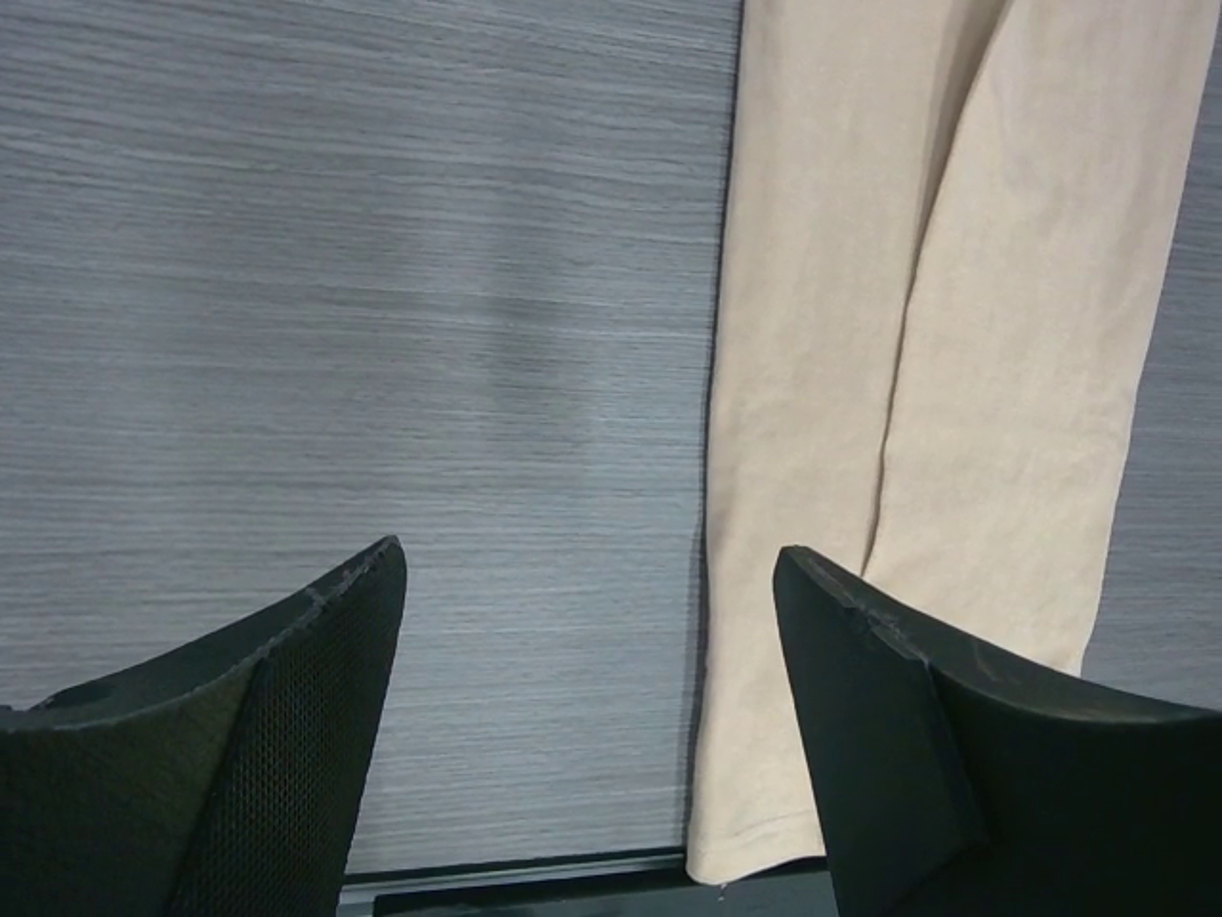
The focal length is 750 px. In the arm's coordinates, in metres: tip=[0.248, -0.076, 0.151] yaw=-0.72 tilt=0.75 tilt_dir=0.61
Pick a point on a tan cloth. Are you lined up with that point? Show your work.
Tan cloth: pixel (957, 172)
Where the gripper would land if lowered straight down: (518, 456)
Gap right in the image ≈ 0.178 m
Gap up in the image ≈ 0.111 m
Image right, in the arm's axes = (cos(yaw), sin(yaw)) = (cos(-0.72), sin(-0.72)) = (0.752, -0.659)
Image up, in the arm's axes = (-sin(yaw), cos(yaw)) = (0.659, 0.752)
Move = gap right × image right + gap up × image up = 0.178 × (0.752, -0.659) + 0.111 × (0.659, 0.752) = (0.207, -0.034) m
Target = tip + move = (0.248, -0.076) + (0.207, -0.034) = (0.455, -0.110) m
Distance to move = √(0.207² + (-0.034)²) = 0.210 m
Lined up (within 0.02 m)? 0.210 ≥ 0.02, so no
